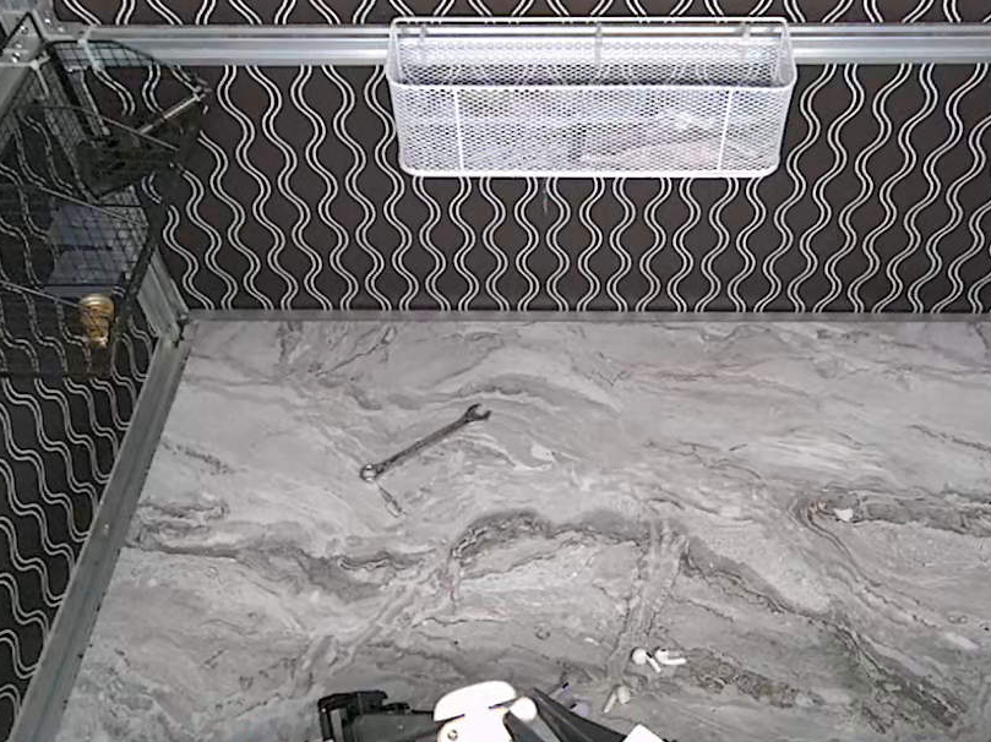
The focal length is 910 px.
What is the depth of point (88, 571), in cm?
104.7
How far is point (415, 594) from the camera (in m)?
0.977
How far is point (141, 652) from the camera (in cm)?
93.5
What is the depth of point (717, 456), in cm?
109.1
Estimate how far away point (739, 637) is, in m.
0.947
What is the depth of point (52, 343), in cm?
97.7
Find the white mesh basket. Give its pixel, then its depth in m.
(523, 94), 0.611 m
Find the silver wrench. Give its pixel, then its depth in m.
(365, 472), 1.070 m
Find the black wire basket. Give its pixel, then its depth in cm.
(49, 243), 92.7 cm
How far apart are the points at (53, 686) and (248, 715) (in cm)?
23.8
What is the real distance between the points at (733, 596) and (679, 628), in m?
0.073
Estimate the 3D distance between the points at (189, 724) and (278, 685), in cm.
8.9
